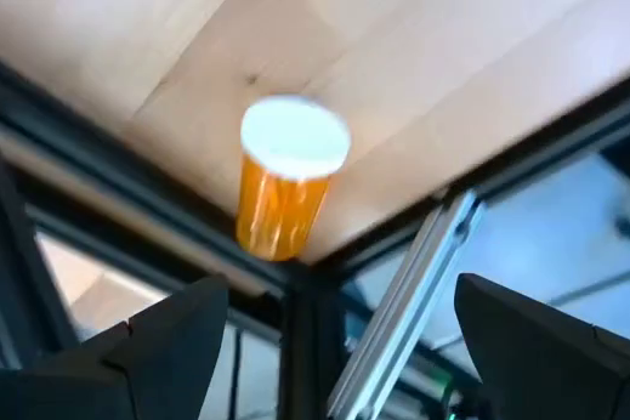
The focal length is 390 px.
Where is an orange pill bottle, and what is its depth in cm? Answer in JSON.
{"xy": [287, 181], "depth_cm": 17.2}
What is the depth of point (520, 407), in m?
0.076
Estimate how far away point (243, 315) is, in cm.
26.8
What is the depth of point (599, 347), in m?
0.062
